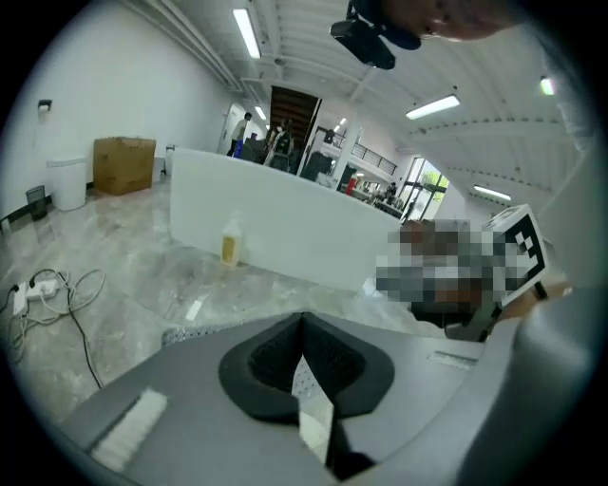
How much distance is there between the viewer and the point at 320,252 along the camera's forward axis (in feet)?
2.758

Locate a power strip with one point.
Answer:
(23, 294)

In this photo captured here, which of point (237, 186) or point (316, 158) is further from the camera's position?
point (316, 158)

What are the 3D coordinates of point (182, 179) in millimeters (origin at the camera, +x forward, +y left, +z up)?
(615, 664, 348)

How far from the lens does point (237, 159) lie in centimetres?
61.2

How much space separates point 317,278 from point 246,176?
2.406 ft

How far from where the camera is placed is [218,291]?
614 mm

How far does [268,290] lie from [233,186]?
57.5 centimetres

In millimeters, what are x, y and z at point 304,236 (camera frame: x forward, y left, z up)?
(792, -6, 34)

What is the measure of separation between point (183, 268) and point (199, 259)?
114mm

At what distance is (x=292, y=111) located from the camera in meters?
3.108

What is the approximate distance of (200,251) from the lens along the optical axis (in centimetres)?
79.9

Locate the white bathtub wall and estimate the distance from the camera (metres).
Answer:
(284, 223), 0.754 metres

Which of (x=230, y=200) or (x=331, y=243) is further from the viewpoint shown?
(x=331, y=243)

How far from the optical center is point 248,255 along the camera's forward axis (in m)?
0.839

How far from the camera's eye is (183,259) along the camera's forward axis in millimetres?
681

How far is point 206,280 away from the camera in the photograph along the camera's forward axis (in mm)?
639

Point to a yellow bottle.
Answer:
(230, 246)

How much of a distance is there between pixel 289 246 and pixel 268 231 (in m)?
0.147

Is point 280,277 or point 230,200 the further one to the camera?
point 280,277
